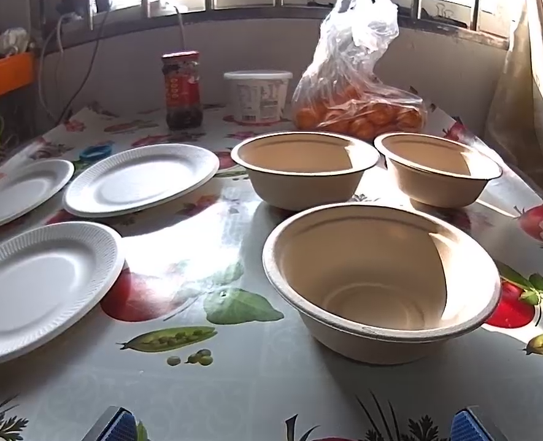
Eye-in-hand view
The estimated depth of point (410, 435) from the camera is 5.8 inches.
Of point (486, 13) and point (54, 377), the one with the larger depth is point (486, 13).
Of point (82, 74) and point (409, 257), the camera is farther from point (82, 74).
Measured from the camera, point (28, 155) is 22.3 inches away.
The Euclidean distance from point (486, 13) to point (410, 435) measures 37.3 inches.
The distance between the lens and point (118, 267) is 10.0 inches.
